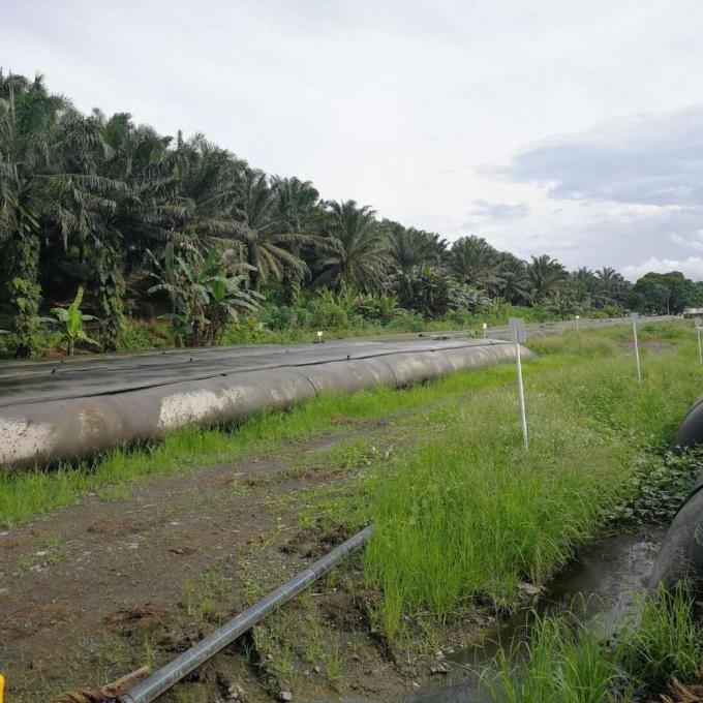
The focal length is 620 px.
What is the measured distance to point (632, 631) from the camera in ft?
10.0

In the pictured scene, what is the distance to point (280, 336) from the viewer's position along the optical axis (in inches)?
1115

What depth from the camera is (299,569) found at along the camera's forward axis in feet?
13.2

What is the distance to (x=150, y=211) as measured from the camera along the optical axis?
24.8 meters

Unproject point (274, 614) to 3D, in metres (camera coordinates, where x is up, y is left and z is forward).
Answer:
(-1.46, 0.43, 3.43)

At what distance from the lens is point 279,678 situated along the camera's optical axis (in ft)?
9.84

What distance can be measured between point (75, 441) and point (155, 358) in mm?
10283

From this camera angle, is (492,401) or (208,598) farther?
(492,401)

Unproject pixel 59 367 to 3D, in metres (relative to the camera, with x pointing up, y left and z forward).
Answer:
(-0.38, 6.96, 14.74)

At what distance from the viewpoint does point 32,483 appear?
5.81 metres

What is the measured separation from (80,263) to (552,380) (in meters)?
21.6

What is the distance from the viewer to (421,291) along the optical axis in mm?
44156

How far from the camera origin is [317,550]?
14.0 ft

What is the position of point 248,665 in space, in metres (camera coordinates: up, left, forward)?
(-1.56, 0.51, 3.08)

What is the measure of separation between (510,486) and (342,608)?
6.03ft

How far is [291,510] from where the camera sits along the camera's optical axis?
5.14 meters

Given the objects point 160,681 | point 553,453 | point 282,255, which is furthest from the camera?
point 282,255

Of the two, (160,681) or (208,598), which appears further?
(208,598)

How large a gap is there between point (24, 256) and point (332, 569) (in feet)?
64.0

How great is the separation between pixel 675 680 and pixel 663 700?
195mm

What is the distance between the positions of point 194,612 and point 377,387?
28.7ft

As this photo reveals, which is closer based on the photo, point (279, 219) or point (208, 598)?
point (208, 598)

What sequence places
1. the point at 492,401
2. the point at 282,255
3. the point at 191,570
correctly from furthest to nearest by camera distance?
the point at 282,255 > the point at 492,401 > the point at 191,570
